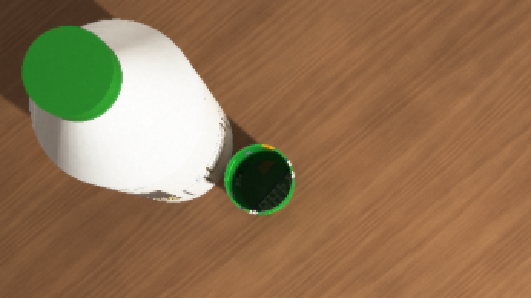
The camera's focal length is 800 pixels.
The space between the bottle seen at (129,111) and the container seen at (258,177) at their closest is 0.7 cm.
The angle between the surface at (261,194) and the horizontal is 0 deg.
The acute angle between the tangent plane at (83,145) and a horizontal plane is 62 deg.
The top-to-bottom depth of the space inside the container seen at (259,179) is 5.6 cm.
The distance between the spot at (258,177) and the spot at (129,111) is 17.5 cm.
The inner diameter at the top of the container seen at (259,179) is 3.3 cm.
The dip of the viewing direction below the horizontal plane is 83 deg.
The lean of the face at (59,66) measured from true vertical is 90 deg.
